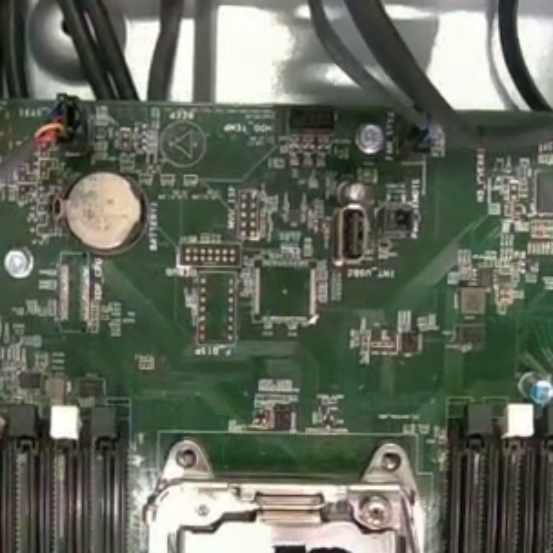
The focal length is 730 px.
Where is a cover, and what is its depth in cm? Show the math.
Position in the image: (237, 501)
Edges: (149, 542), (423, 533)
Size in the image = √((423 − 149)² + (542 − 533)²) = 274 px
Real size ≈ 7.4 cm
Distance = focal length × real size ÷ size in the image = 730 × 7.4 ÷ 274 = 19.7 cm
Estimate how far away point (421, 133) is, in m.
0.20
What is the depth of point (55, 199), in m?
0.19
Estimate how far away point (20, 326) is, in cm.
19.6
